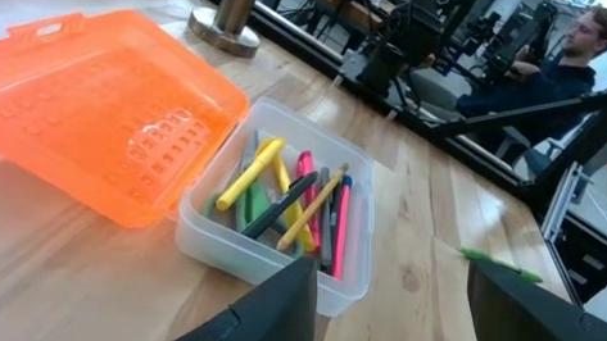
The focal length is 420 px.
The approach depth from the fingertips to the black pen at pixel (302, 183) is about twenty-five centimetres.
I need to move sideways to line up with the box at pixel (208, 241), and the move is ten centimetres to the left.
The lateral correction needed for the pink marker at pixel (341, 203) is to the left.
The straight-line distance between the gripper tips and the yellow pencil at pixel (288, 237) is twenty centimetres.
